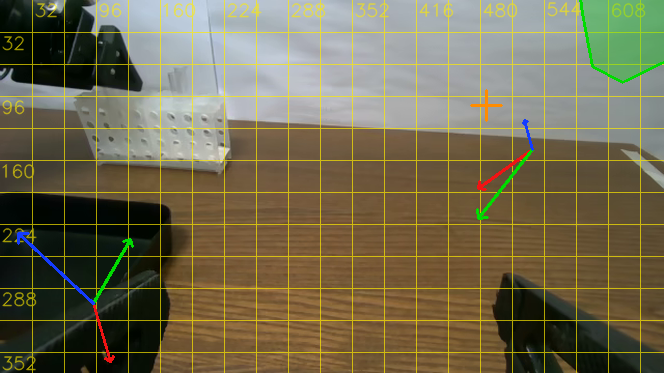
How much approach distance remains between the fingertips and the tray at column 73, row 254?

Estimated 177 mm.

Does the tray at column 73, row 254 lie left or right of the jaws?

Easy: left.

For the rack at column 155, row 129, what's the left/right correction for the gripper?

It's 232 mm left.

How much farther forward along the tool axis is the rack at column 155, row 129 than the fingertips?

Around 346 mm to go.

